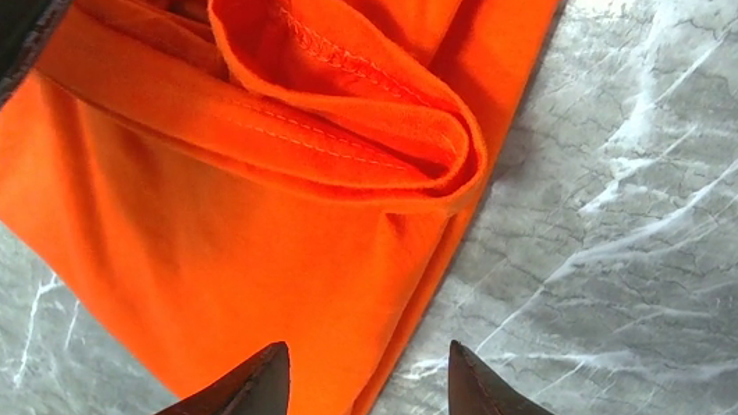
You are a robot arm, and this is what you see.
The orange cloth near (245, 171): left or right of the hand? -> Going by the photo, left.
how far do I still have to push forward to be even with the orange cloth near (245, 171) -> 5.6 cm along the approach axis.
